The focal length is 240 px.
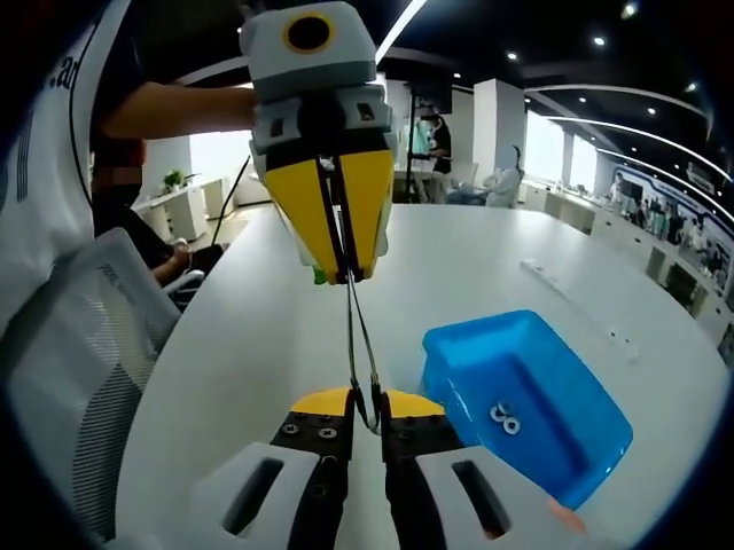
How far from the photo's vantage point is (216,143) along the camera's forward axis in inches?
117.55

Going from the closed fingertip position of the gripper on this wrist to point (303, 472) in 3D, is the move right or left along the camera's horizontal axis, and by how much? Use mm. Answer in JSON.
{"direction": "left", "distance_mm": 21}

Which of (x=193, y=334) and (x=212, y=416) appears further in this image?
(x=193, y=334)

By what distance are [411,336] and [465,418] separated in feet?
0.418

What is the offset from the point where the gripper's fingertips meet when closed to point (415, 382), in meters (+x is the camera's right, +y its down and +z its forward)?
(0.036, 0.028, 0.069)

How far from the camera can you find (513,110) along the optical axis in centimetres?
265.2

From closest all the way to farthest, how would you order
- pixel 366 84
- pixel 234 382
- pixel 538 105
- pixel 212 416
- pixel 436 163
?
pixel 366 84
pixel 212 416
pixel 234 382
pixel 436 163
pixel 538 105

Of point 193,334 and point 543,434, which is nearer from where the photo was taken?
point 543,434

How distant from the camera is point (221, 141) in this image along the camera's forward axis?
9.826 ft

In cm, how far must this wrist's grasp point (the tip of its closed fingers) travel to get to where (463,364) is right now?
10.9

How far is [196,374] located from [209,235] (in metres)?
3.215

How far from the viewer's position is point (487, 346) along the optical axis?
197 millimetres

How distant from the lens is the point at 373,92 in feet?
0.372

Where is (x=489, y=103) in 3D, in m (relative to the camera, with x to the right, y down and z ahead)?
(1.901, -2.797, 2.736)

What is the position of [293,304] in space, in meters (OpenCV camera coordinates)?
(-0.096, 0.031, 0.292)

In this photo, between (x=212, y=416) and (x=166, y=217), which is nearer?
(x=212, y=416)

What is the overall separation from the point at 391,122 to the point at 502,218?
2.431ft

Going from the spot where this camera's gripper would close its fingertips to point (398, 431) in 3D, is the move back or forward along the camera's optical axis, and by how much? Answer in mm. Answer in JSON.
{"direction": "back", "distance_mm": 55}

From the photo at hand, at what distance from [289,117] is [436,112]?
1868 mm

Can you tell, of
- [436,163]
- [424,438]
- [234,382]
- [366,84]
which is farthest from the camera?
[436,163]

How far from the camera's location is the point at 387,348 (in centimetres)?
23.0

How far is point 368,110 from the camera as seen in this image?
0.104 meters

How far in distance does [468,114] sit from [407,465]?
4.721 m

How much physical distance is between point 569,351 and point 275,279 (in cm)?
37.2

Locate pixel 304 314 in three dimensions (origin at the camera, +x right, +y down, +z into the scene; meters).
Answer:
(-0.076, 0.041, 0.274)

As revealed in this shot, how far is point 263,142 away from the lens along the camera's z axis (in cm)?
9.4

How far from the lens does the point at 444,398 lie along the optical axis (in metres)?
0.151
